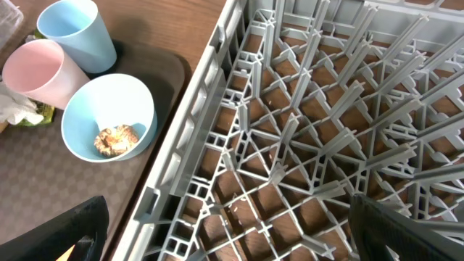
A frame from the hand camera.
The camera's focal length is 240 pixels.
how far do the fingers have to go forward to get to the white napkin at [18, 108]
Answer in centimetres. 24.0 cm
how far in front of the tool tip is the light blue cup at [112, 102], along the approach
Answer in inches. 9.6 in
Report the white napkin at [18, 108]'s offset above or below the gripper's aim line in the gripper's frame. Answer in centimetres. 3.9 cm down
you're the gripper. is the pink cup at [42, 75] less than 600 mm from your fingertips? yes
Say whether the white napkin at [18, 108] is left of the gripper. yes
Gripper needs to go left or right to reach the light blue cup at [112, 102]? left
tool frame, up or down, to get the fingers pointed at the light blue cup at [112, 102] down
